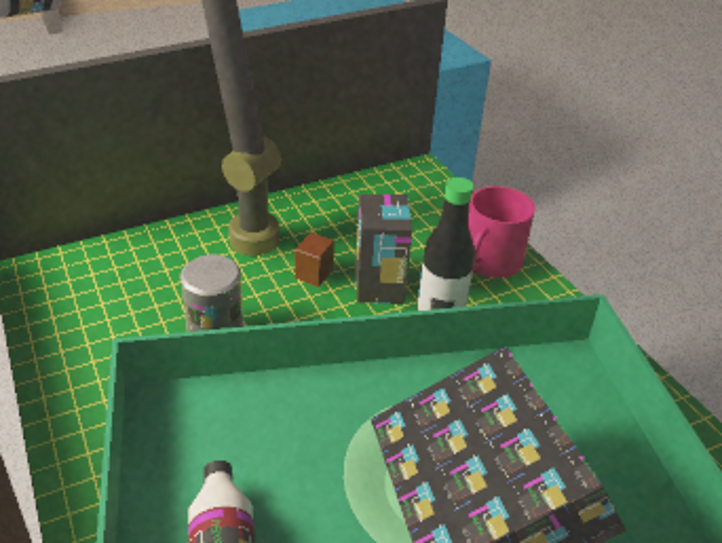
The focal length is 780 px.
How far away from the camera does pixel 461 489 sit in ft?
2.411

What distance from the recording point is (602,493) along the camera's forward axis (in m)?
0.677

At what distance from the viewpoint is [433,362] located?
3.299 feet

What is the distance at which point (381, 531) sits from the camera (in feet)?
2.655

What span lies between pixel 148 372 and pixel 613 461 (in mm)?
536

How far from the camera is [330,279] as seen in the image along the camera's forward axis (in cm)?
111.4

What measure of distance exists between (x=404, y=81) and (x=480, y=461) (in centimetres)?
71.9

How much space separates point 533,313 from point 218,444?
0.413 meters

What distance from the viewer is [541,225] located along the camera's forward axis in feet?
8.541

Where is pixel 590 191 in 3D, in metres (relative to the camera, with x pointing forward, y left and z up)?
(2.763, -0.778, 0.279)

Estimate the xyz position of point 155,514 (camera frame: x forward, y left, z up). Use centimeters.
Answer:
(82.0, 21.5, -25.1)

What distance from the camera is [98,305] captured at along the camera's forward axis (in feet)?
3.437

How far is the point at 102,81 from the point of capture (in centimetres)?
102.8

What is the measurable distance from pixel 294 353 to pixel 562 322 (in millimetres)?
339

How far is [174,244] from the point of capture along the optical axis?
1.155 metres

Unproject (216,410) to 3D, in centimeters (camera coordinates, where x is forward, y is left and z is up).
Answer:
(92.5, 17.1, -16.3)

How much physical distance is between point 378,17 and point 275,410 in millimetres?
618
